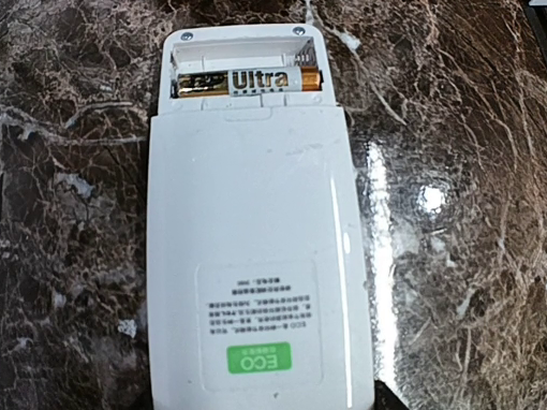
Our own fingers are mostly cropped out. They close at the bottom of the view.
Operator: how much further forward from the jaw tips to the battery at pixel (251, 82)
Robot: 4.6 cm
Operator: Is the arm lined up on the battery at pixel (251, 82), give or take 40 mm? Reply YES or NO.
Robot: NO
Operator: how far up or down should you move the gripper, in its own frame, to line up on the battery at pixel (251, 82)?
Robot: up 7.8 cm
